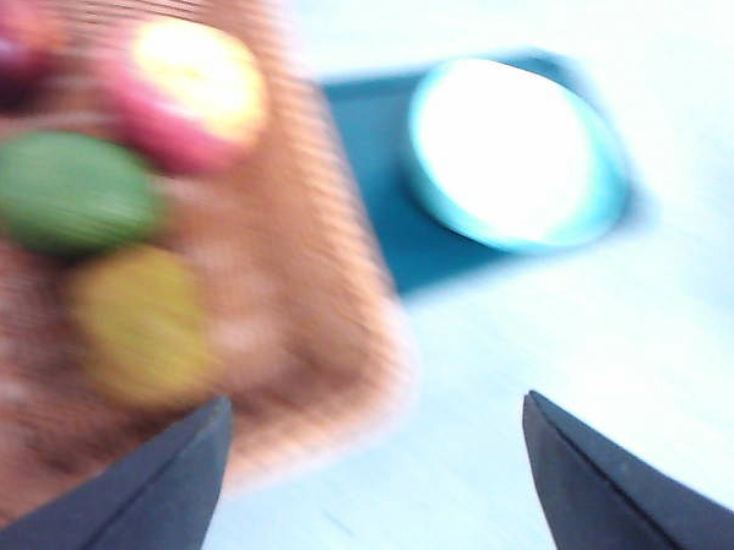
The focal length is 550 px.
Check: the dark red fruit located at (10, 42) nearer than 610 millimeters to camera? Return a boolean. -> true
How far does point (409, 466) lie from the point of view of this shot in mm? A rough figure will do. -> about 304 millimeters
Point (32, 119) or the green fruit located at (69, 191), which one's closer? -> the green fruit located at (69, 191)
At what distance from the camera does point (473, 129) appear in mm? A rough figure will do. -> about 373 millimeters
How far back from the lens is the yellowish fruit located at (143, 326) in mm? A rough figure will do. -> about 232 millimeters
